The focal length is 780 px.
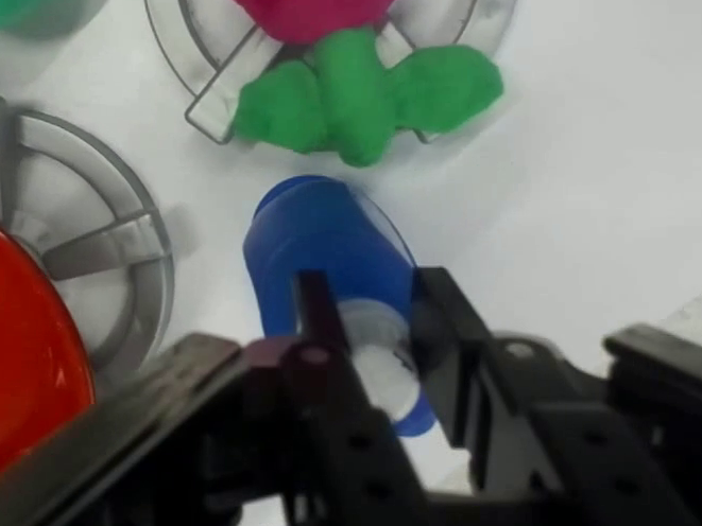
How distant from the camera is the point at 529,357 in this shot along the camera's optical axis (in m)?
0.133

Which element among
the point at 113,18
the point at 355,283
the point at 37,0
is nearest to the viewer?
the point at 355,283

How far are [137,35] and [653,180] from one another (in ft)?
0.624

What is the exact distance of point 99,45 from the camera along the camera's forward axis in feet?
0.918

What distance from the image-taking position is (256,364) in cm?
13.1

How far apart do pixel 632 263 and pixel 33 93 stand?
230 millimetres

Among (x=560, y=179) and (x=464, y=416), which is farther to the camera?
(x=560, y=179)

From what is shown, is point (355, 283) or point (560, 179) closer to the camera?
point (355, 283)

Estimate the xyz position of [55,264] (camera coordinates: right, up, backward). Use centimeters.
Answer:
(-11.2, -0.1, -28.4)

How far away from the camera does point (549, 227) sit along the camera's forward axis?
0.291m

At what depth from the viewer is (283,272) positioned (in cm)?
19.6

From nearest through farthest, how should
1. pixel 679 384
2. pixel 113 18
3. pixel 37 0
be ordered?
pixel 679 384
pixel 37 0
pixel 113 18

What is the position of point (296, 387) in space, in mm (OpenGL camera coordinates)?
(-8, -19, -119)

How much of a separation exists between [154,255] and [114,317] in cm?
4.1

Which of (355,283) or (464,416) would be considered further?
(355,283)

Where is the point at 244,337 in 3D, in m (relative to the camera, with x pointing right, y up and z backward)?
(-0.042, -0.030, -0.307)

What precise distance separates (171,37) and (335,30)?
0.069m

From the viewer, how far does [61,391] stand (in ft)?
0.901

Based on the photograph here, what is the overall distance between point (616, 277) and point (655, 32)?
3.34 inches

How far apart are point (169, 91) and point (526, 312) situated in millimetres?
156

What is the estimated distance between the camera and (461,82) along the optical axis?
0.248 metres

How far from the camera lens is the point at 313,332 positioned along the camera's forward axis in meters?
0.138

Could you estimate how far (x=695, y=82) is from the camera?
0.277m
